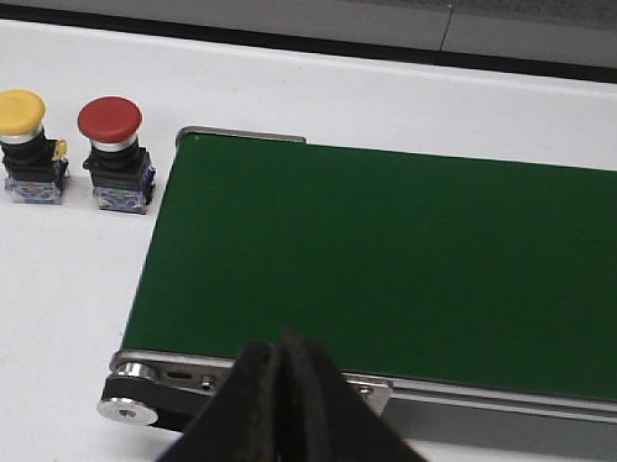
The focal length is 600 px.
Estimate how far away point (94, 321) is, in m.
0.37
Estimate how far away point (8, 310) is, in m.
0.37
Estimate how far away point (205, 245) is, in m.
0.33
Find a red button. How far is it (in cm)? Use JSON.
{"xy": [110, 120], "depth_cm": 37.0}
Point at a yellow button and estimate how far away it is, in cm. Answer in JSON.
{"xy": [11, 111], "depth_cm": 37.2}
